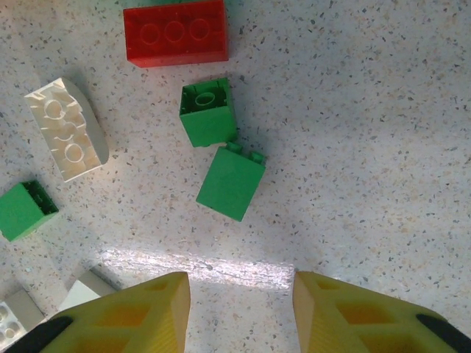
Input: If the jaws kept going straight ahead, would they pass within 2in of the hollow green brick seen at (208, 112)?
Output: Yep
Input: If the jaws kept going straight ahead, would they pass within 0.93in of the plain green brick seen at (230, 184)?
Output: Yep
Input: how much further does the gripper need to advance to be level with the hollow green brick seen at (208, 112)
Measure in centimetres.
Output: 10.6cm
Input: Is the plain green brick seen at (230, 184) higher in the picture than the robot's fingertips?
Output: Yep
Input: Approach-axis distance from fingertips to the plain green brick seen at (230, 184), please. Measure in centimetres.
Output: 9.1cm
